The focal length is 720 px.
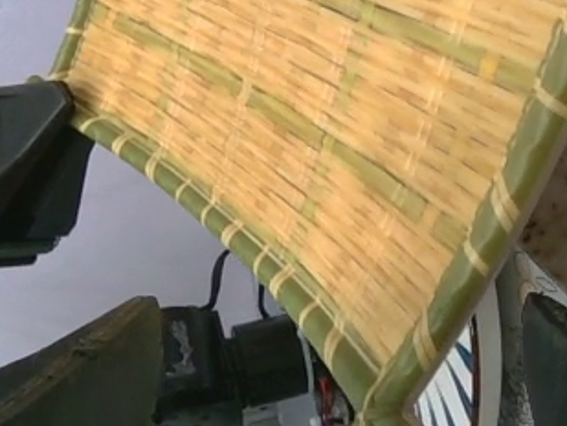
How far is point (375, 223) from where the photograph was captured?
0.541 feet

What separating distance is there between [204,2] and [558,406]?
0.525ft

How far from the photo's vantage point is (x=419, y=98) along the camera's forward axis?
0.514ft

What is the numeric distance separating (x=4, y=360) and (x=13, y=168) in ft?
1.988

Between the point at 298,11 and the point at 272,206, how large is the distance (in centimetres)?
5.2

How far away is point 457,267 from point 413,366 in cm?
2.2

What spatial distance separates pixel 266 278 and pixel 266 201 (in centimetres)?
2.2

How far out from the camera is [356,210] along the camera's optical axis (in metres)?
0.171

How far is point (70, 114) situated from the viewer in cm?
27.5

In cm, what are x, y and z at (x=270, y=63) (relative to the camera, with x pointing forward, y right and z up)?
(20.1, -0.3, 4.1)

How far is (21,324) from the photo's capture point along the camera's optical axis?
2.655ft

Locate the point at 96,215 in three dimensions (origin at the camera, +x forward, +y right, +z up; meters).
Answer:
(0.786, -0.197, -0.003)

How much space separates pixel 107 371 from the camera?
11.7 centimetres

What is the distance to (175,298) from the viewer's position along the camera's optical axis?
84.6cm

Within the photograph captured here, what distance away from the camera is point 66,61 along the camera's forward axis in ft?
0.919

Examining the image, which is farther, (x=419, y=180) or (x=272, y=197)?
(x=272, y=197)

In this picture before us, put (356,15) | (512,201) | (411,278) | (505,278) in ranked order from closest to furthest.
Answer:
(512,201)
(411,278)
(356,15)
(505,278)

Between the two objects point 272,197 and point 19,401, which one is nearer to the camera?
point 19,401

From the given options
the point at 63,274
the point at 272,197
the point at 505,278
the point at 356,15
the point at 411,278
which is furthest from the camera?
the point at 63,274

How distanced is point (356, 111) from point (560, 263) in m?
0.063

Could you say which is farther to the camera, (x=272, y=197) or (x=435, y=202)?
(x=272, y=197)

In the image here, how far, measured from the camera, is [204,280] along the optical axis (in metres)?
0.847

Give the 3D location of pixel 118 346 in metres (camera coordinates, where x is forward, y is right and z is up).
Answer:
(0.122, -0.027, -0.022)
